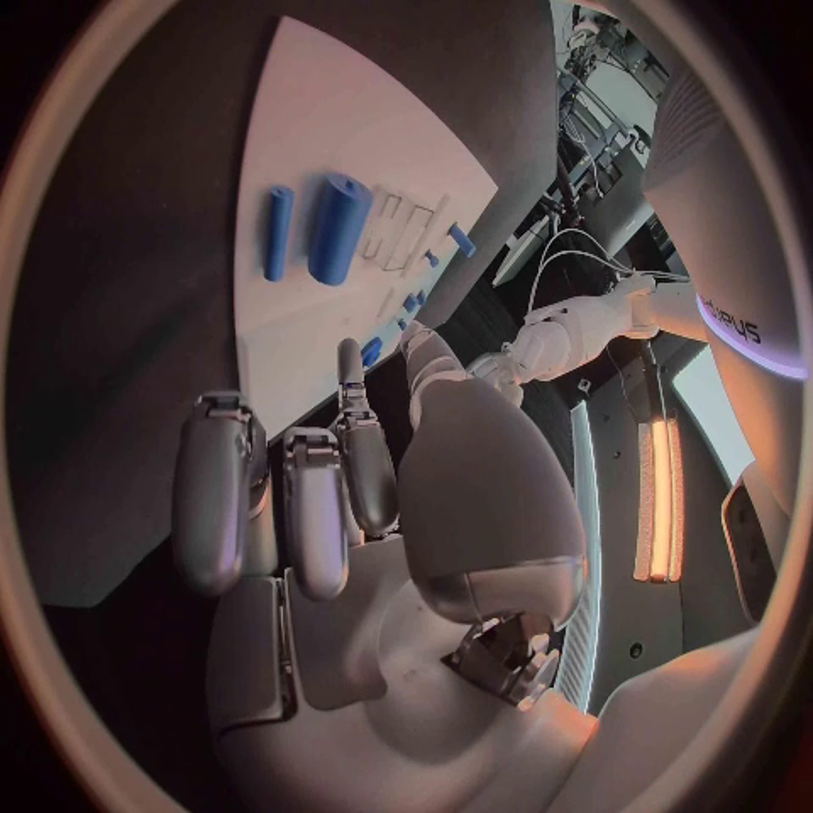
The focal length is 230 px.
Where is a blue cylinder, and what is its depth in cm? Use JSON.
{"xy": [346, 204], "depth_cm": 11.4}
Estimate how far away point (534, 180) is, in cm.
38.7
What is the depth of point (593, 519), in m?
1.496
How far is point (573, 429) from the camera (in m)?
2.404
